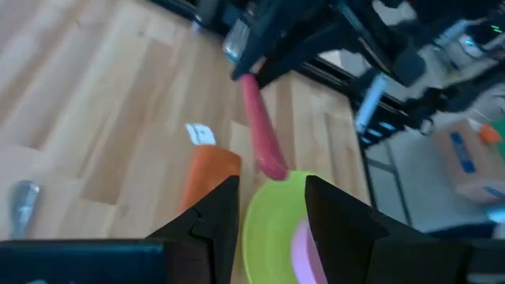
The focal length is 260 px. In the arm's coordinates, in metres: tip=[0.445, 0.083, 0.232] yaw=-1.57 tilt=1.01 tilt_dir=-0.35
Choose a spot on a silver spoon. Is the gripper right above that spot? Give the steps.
Silver spoon: at (25, 189)
Going straight down, the gripper lands at: (163, 263)
Error right in the image: about -0.153 m
Error up in the image: about 0.060 m
Image right, in the arm's axes = (cos(yaw), sin(yaw)) = (cos(-1.57), sin(-1.57)) = (0.001, -1.000)
Image up, in the arm's axes = (-sin(yaw), cos(yaw)) = (1.000, 0.001)
Move = error right * image right + error up * image up = -0.153 * (0.001, -1.000) + 0.060 * (1.000, 0.001) = (0.060, 0.153) m
New position = tip + move = (0.445, 0.083) + (0.060, 0.153) = (0.505, 0.236) m
Length of the move = sqrt(0.060^2 + 0.153^2) = 0.164 m
Lined up (within 0.02 m)? 0.164 >= 0.02, so no
